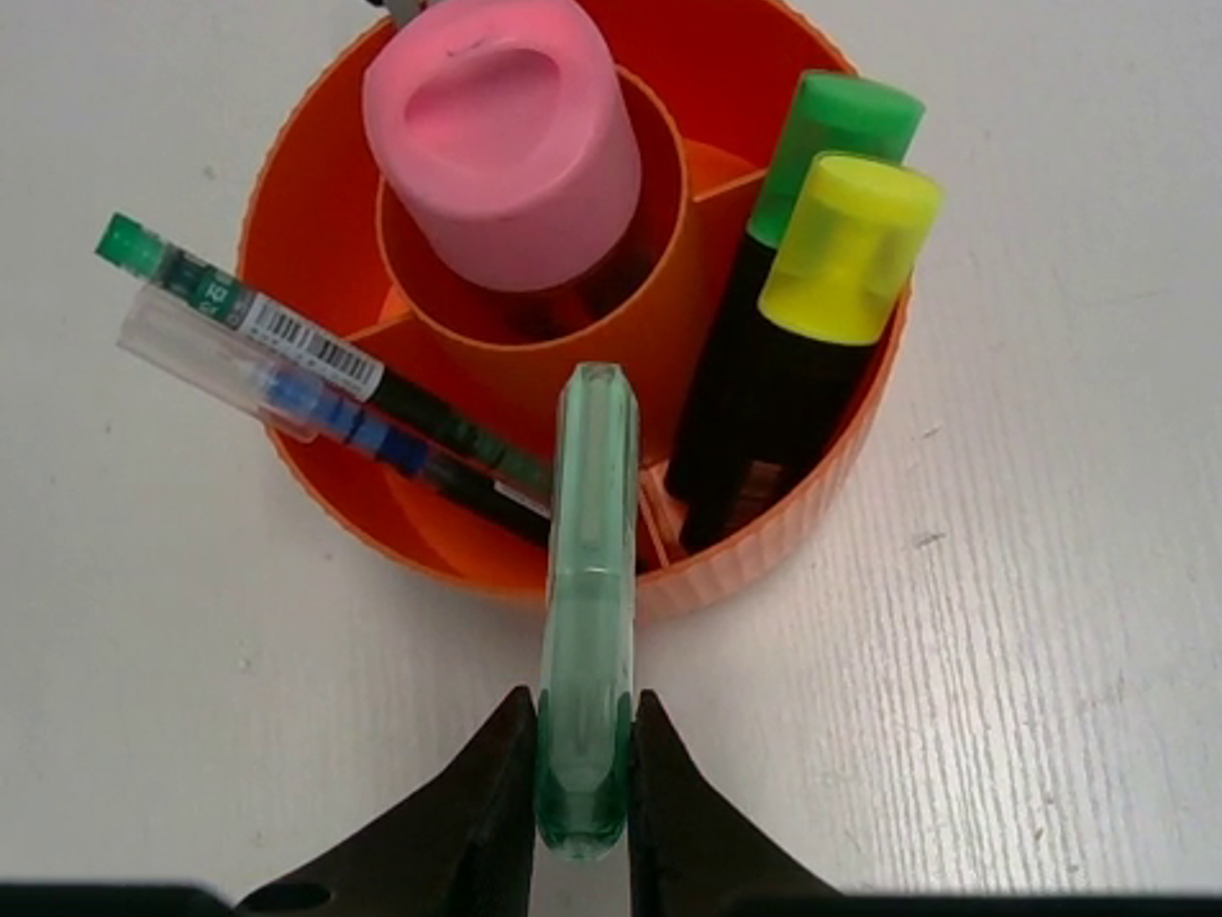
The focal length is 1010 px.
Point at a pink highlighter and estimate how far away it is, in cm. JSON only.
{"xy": [500, 137], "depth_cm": 15.4}
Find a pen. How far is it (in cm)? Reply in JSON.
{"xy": [129, 247], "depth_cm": 19.2}
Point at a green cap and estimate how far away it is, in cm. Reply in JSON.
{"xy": [846, 113], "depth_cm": 19.0}
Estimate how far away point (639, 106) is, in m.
0.188
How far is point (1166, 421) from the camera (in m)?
0.282
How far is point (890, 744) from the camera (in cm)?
28.2
